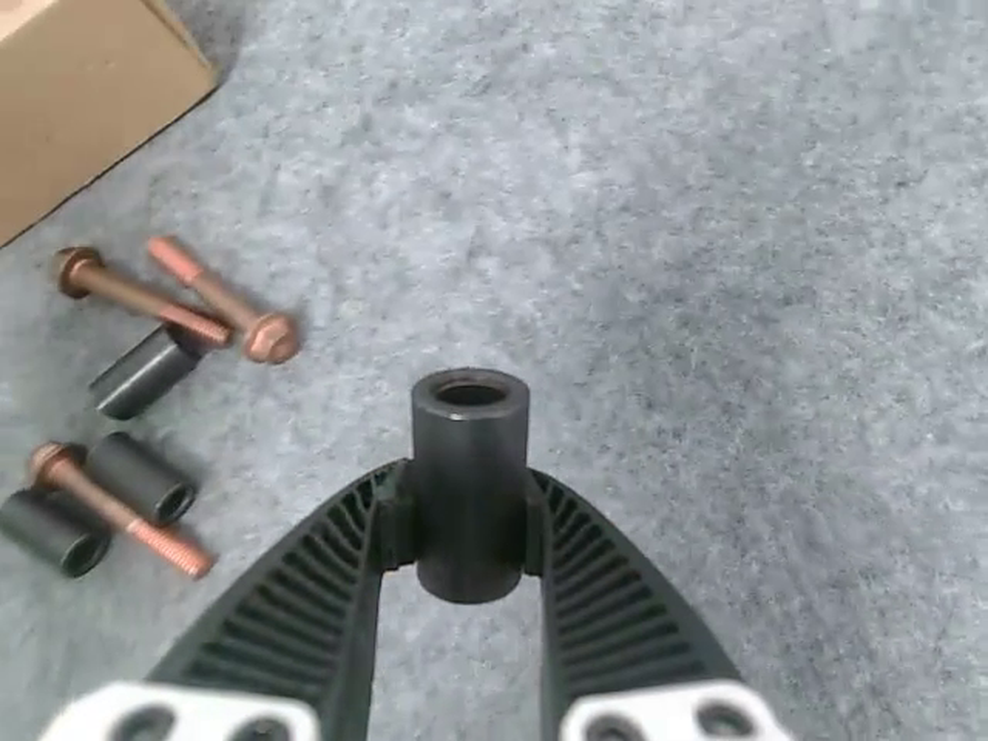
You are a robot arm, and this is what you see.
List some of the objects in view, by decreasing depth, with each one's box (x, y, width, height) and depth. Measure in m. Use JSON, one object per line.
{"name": "copper bolt", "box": [52, 247, 180, 100], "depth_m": 0.261}
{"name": "brown cardboard box", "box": [0, 0, 215, 245], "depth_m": 0.246}
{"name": "copper bolt", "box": [29, 443, 184, 136], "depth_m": 0.244}
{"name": "copper bolt", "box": [148, 236, 151, 128], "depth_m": 0.241}

